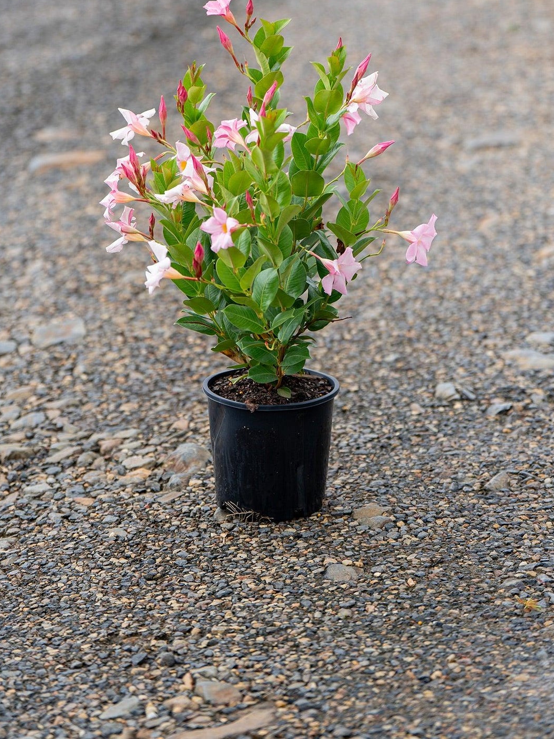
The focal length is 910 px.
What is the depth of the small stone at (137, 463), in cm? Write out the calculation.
Edge pixels: (122, 464), (156, 461)
Actual span ≈ 11.6 cm
Span in the image = √((156 − 122)² + (464 − 461)²) = 34 px
Distance = focal length × actual span / span in the image = 910 × 11.6 / 34 = 310.5 cm
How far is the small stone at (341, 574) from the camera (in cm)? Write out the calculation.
Edge pixels: (325, 569), (358, 577)
Actual span ≈ 9.0 cm
Span in the image = √((358 − 325)² + (577 − 569)²) = 34 px
Distance = focal length × actual span / span in the image = 910 × 9.0 / 34 = 240.9 cm
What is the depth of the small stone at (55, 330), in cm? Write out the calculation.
Edge pixels: (31, 338), (85, 326)
Actual span ≈ 23.9 cm
Span in the image = √((85 − 31)² + (338 − 326)²) = 55 px
Distance = focal length × actual span / span in the image = 910 × 23.9 / 55 = 395.4 cm
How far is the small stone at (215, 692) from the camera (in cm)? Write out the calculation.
Edge pixels: (194, 688), (242, 698)
Actual span ≈ 11.0 cm
Span in the image = √((242 − 194)² + (698 − 688)²) = 49 px
Distance = focal length × actual span / span in the image = 910 × 11.0 / 49 = 204.3 cm
